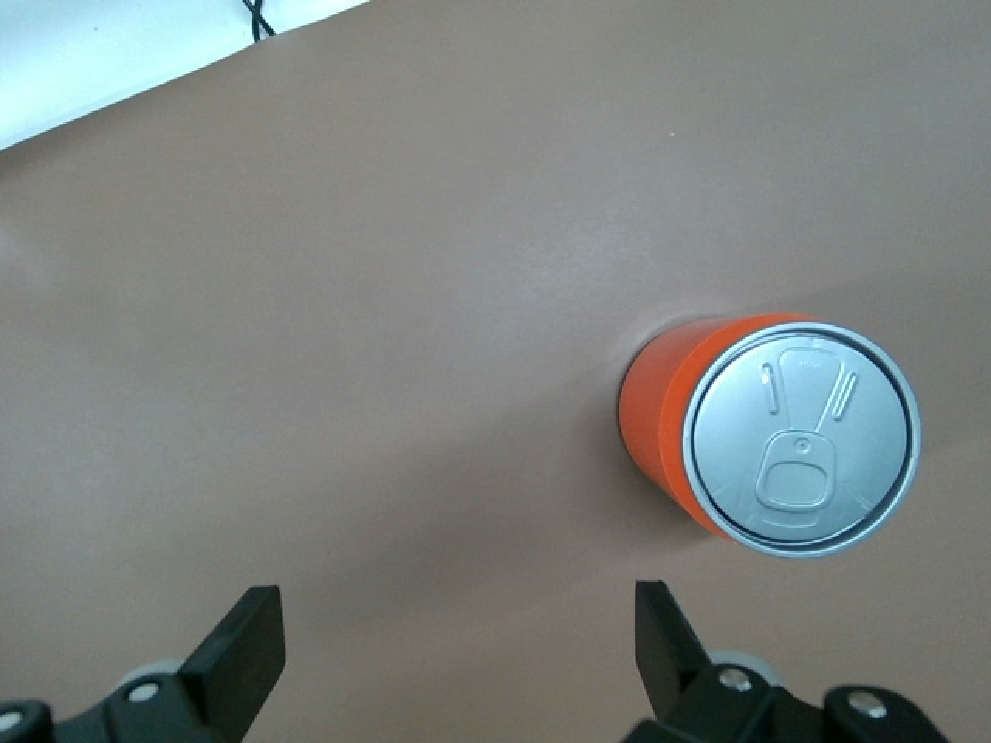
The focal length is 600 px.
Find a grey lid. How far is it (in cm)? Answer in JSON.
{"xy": [802, 441], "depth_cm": 41.0}
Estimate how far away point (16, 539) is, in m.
0.640
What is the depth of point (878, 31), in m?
0.591
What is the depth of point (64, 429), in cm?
63.3
